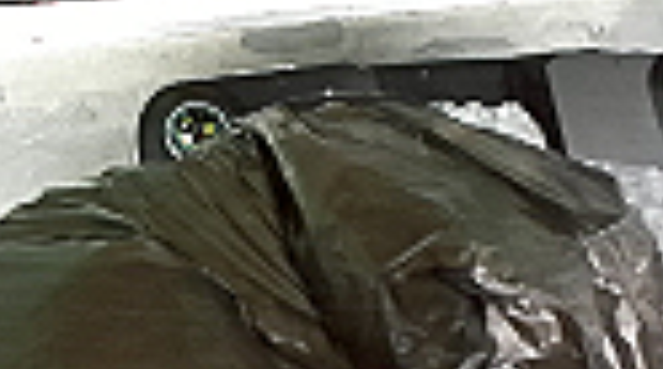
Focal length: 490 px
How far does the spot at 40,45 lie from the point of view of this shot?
0.71 m
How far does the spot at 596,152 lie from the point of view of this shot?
0.52 m
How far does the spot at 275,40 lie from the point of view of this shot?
0.76 m
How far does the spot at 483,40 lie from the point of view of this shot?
0.75 m
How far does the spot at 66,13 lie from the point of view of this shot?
0.70 m
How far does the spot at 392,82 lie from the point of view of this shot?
0.54 m
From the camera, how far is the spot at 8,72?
0.71 m
